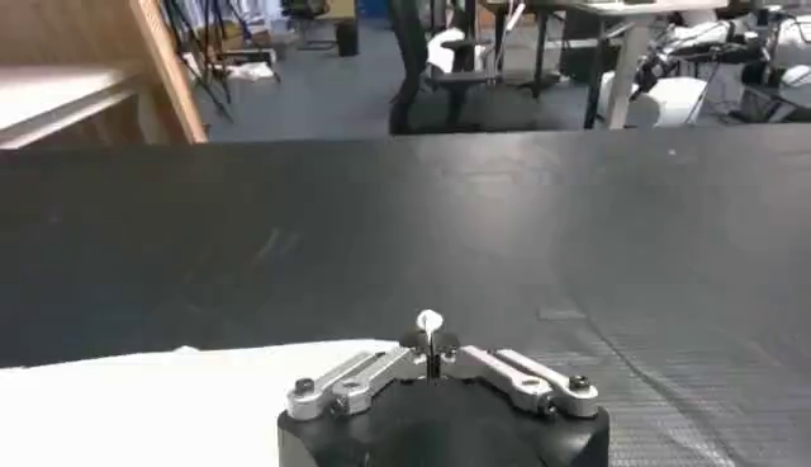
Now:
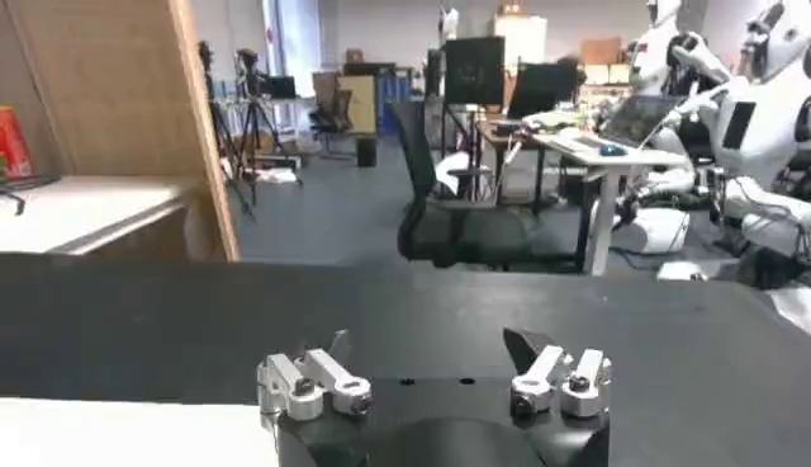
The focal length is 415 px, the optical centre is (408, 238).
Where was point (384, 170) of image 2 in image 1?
[369, 58]
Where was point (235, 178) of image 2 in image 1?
[203, 76]
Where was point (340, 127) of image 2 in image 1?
[315, 10]
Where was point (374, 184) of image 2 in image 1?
[359, 74]
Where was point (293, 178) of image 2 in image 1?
[269, 73]
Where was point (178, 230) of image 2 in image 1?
[133, 127]
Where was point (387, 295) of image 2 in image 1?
[382, 168]
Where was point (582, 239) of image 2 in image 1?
[589, 117]
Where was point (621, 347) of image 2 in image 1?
[709, 211]
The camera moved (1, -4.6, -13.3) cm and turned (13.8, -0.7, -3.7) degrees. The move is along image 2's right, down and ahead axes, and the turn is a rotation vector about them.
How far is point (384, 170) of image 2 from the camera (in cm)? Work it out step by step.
Same point in image 1: (369, 58)
Lens distortion: small
Corrected for the turn = (369, 58) rotated by (-13.8, 0.7, 3.7) degrees = (384, 166)
Shift in y = 166 - 170 = -4 px, too small to triangulate
Estimated depth ≈ 527.9 cm
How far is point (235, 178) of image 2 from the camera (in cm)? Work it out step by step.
Same point in image 1: (203, 76)
Lens distortion: small
Corrected for the turn = (203, 76) rotated by (-13.8, 0.7, 3.7) degrees = (229, 172)
Shift in x = 229 - 235 = -6 px, too small to triangulate
Estimated depth ≈ 418.6 cm
